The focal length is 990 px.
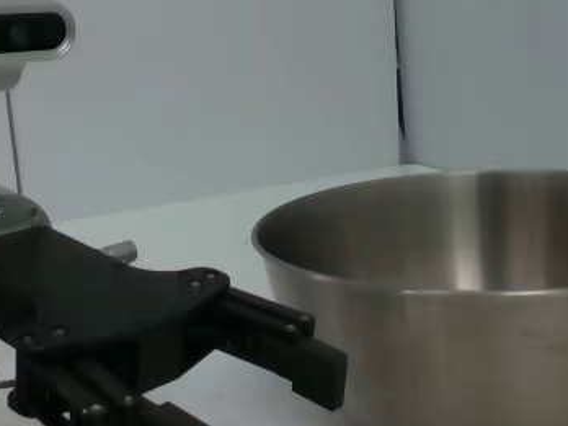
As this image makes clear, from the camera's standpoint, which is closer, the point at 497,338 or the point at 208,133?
the point at 497,338

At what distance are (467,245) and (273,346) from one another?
0.23 metres

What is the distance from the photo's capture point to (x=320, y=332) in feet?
1.40

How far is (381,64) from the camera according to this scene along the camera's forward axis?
1036 mm

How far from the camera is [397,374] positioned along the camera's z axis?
1.345ft

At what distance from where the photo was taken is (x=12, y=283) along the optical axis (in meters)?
0.33

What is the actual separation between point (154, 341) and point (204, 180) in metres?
0.66

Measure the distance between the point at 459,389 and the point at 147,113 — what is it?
59.4 cm

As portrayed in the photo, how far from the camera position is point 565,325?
1.248 feet

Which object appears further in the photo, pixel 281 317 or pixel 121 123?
pixel 121 123

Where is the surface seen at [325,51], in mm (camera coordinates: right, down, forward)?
(43, -166, 1004)

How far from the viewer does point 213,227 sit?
2.850 feet

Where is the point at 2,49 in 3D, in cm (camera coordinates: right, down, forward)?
(-10.4, -6.0, 36.2)

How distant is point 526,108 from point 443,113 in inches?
4.88

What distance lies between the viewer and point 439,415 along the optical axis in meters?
0.41

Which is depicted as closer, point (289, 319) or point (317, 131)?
point (289, 319)

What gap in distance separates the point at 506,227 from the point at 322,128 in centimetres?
49.8

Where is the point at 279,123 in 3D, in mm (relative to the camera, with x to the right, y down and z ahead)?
(-4, -91, 998)

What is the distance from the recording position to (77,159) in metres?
0.91

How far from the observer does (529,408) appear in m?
0.40

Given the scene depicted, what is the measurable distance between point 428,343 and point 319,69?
642 mm
